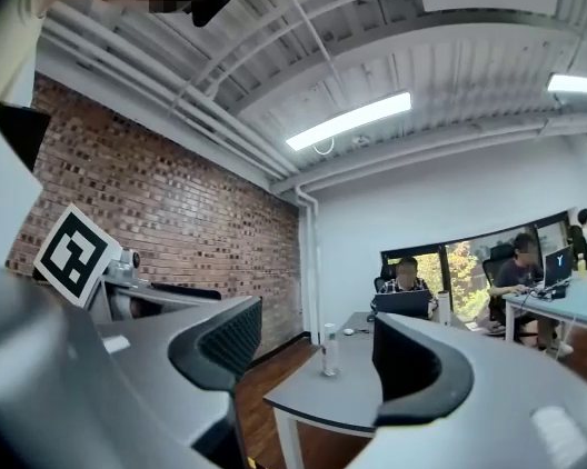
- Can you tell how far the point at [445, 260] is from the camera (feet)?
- approximately 5.9 feet
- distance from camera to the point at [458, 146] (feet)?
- approximately 4.2 feet
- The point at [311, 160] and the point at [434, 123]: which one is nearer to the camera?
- the point at [434, 123]
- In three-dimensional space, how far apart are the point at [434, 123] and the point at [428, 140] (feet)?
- approximately 2.1 feet
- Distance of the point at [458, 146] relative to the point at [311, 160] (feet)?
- approximately 7.1 feet
